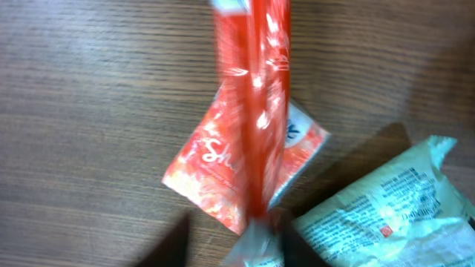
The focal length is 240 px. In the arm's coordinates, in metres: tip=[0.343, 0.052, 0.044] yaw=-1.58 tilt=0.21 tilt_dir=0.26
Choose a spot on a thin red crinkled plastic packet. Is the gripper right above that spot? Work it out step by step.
Thin red crinkled plastic packet: pixel (253, 23)
Going straight down, the gripper lands at: (238, 189)
Offset right in the picture ~ 0.005 m
Offset up in the picture ~ 0.074 m
Picture right, in the arm's axes = (cos(yaw), sin(yaw)) = (cos(-1.58), sin(-1.58)) = (-0.009, -1.000)
Picture up, in the arm's axes = (-sin(yaw), cos(yaw)) = (1.000, -0.009)
Move = offset right * picture right + offset up * picture up = 0.005 * (-0.009, -1.000) + 0.074 * (1.000, -0.009) = (0.074, -0.006) m
New position = tip + move = (0.343, 0.052) + (0.074, -0.006) = (0.417, 0.046) m
Length of the move = sqrt(0.074**2 + (-0.006)**2) = 0.074 m
Lined up (within 0.02 m)? 0.074 >= 0.02, so no
